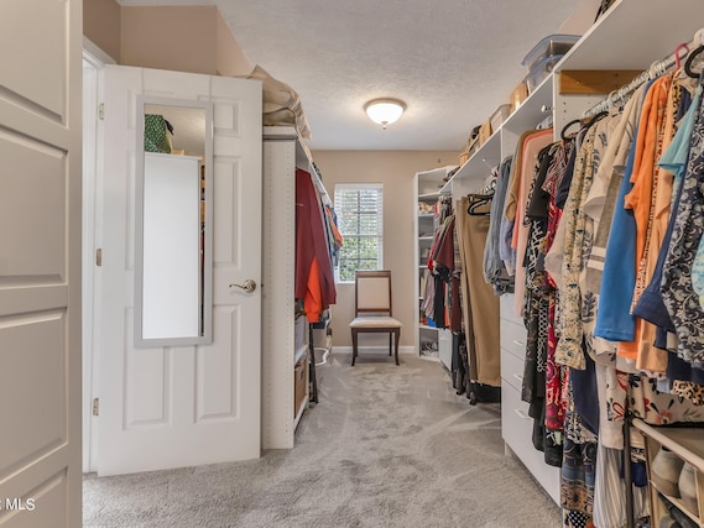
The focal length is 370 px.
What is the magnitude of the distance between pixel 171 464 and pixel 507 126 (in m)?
2.40

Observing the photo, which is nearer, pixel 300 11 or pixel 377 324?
pixel 300 11

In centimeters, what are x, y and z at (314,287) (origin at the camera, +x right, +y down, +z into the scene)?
(-22, 14, 222)

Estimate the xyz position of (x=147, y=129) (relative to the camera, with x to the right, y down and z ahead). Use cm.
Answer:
(-100, -66, 185)

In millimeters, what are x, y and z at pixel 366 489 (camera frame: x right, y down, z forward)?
(69, 1001, 1632)

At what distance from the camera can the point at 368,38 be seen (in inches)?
92.0

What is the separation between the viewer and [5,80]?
2.53 feet

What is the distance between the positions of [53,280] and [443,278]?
2.42 metres

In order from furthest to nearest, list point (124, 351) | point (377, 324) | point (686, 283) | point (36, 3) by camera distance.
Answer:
1. point (377, 324)
2. point (124, 351)
3. point (36, 3)
4. point (686, 283)

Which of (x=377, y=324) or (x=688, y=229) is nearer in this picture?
(x=688, y=229)

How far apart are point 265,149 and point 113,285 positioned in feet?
3.36

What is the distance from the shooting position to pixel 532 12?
2088 millimetres

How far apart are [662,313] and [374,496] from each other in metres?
1.36

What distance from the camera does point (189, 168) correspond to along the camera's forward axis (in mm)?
1899

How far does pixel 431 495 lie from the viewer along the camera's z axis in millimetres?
1576

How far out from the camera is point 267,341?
2.05 m

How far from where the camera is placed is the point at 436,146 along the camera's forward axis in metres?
4.39

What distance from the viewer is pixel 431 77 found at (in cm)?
279

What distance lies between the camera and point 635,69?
4.36ft

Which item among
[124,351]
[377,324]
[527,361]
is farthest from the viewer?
[377,324]

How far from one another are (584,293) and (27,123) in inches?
54.5

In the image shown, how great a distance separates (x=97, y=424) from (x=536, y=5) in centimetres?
319

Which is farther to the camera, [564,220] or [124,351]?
[124,351]
